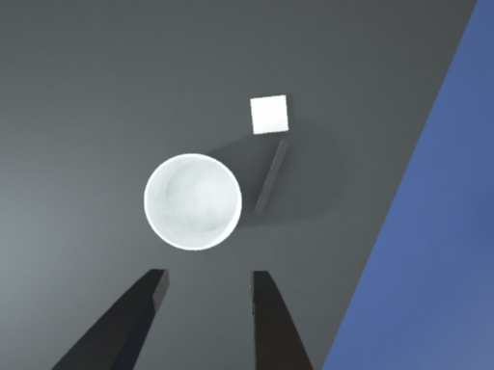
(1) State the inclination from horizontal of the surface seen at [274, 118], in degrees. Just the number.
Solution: 0
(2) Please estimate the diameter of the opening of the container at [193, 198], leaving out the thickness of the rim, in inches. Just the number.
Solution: 4.6
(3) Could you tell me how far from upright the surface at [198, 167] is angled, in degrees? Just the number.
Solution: 90
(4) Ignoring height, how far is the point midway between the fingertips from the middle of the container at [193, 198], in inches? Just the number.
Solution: 2.0
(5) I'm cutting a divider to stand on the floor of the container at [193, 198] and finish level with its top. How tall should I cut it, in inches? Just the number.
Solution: 2.4
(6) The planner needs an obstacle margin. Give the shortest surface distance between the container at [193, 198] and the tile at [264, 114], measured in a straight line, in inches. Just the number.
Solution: 2.6
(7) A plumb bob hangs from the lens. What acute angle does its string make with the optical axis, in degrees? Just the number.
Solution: 5
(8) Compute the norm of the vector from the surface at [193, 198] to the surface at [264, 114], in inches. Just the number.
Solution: 6.5
